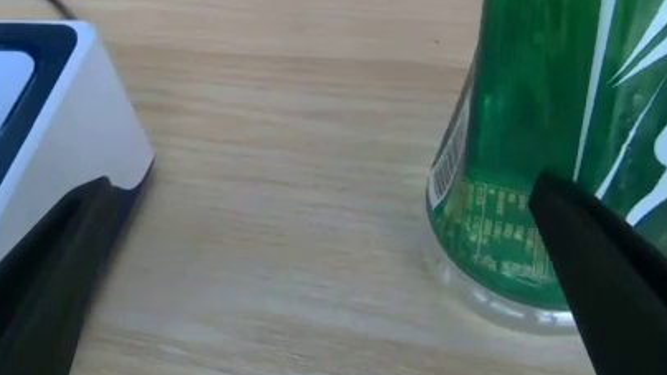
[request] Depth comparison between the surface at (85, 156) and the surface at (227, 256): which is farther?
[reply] The surface at (227, 256)
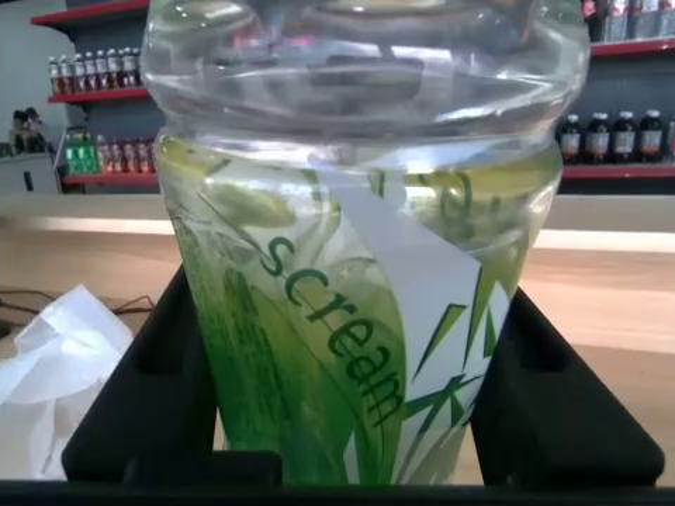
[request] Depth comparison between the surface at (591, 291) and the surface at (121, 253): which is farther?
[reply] The surface at (121, 253)
